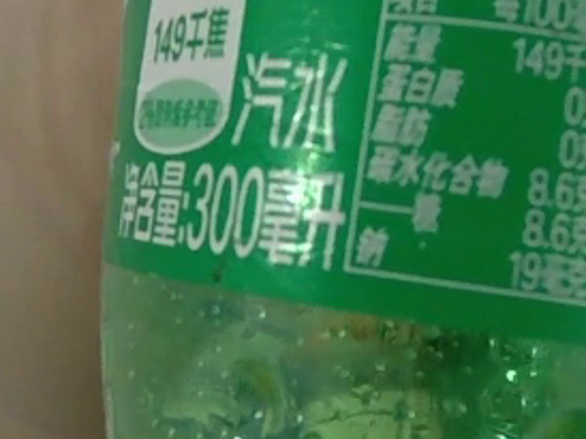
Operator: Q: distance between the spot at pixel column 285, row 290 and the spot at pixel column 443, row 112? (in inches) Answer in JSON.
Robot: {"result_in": 0.7}
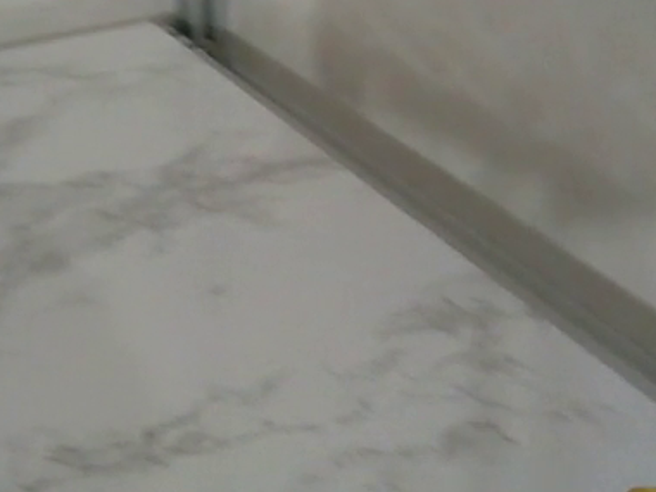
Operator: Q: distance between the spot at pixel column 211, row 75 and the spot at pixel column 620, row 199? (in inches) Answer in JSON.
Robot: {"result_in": 10.3}
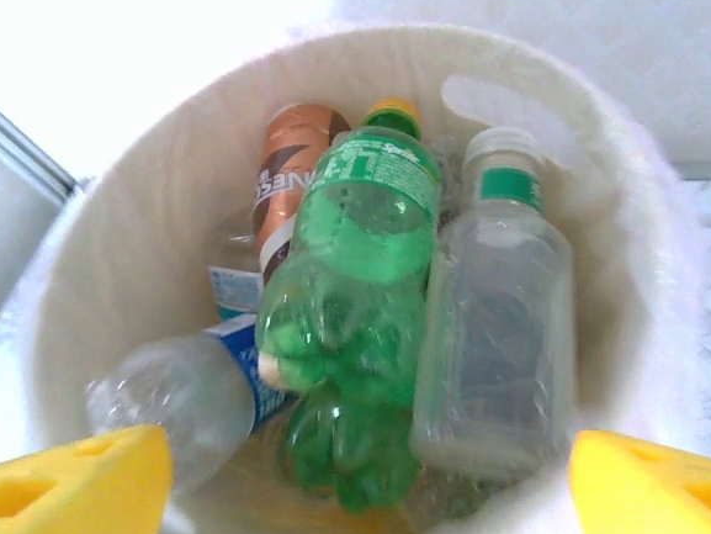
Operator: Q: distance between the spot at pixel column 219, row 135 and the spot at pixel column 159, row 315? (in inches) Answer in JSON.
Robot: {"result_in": 4.4}
